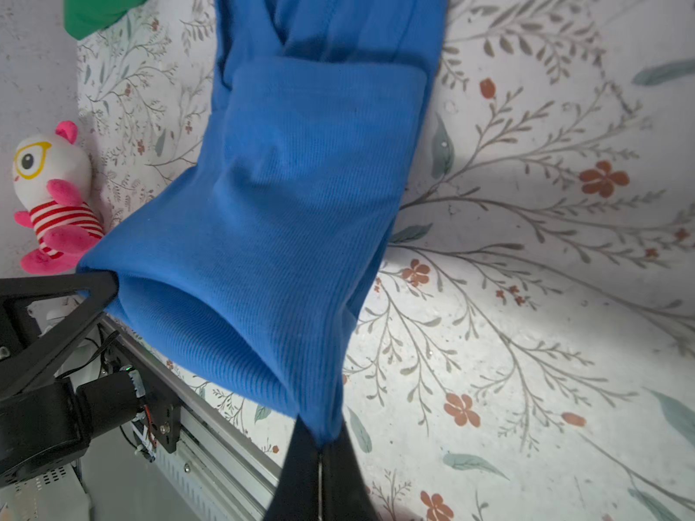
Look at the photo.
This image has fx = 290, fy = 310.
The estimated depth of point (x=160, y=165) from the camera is 0.313 metres.
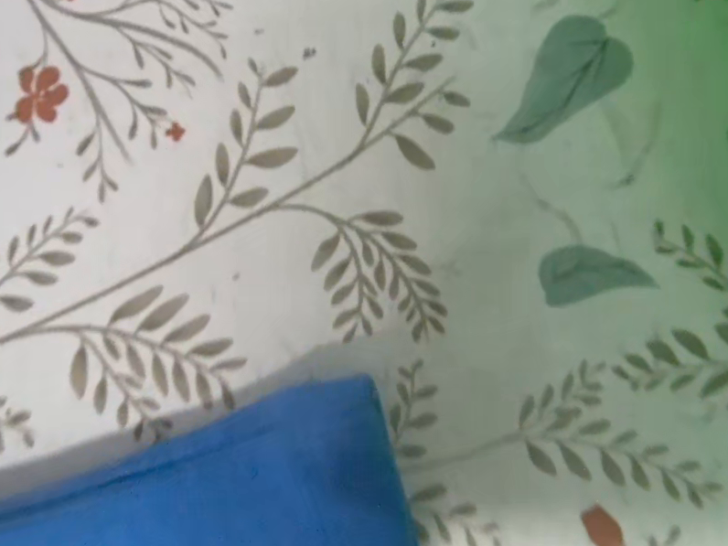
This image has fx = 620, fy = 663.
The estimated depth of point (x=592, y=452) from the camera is 0.124 metres.
